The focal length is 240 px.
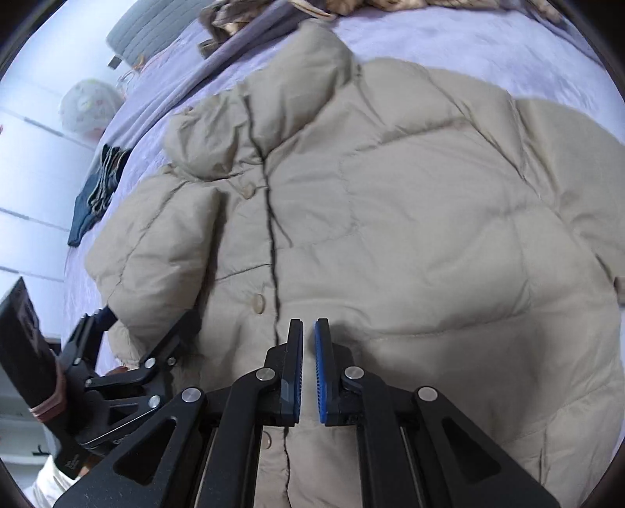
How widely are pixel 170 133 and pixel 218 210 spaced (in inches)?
4.78

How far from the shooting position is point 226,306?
16.2cm

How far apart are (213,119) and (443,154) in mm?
178

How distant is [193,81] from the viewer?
0.318m

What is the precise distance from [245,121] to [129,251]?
0.138 meters

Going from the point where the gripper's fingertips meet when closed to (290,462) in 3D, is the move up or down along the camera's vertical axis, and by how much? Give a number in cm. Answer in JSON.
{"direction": "down", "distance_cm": 8.8}

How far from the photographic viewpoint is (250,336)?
14.8 cm

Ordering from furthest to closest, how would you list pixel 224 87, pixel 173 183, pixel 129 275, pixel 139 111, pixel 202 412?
pixel 139 111 > pixel 224 87 > pixel 173 183 > pixel 129 275 > pixel 202 412

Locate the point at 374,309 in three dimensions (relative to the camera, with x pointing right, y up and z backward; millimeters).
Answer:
(36, -23, -121)

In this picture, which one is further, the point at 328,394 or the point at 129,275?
the point at 129,275

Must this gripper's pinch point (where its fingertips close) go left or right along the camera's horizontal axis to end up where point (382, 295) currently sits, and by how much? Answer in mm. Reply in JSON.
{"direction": "right", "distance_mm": 39}

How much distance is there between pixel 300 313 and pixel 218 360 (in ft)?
0.238

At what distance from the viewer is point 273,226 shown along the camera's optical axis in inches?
6.48

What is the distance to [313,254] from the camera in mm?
147

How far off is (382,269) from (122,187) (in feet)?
1.660

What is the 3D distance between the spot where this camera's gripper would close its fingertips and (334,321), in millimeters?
16

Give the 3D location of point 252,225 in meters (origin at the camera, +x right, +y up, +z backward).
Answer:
(-0.038, 0.029, -0.166)

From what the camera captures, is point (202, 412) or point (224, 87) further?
point (224, 87)

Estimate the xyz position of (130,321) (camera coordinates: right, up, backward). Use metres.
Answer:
(-0.132, -0.041, -0.140)

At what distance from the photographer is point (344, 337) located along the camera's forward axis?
122 millimetres

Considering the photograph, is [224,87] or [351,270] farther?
[224,87]

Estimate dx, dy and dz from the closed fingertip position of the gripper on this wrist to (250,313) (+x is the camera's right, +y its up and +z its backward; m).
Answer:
(-0.038, 0.005, -0.025)

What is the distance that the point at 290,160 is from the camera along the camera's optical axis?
0.165 metres

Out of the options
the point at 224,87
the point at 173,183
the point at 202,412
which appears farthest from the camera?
the point at 224,87

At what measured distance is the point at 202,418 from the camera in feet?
0.199

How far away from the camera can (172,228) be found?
157 mm

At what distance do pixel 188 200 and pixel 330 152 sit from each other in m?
0.116
